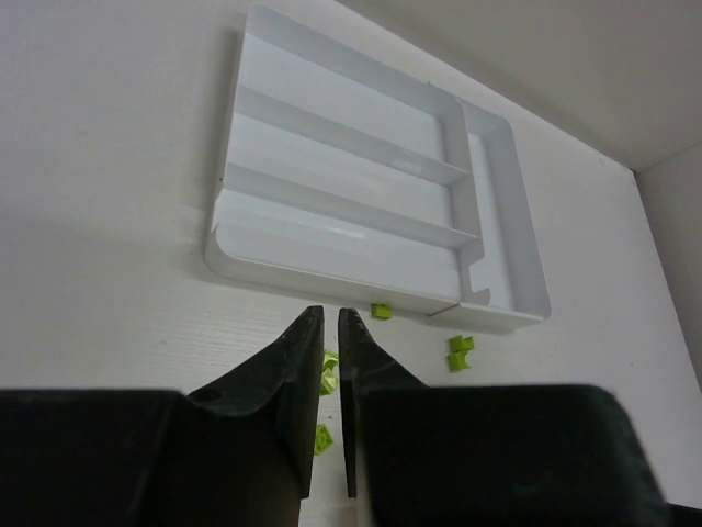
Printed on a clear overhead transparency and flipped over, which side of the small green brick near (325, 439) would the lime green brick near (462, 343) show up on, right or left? Left
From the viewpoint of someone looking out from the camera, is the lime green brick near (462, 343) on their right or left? Right
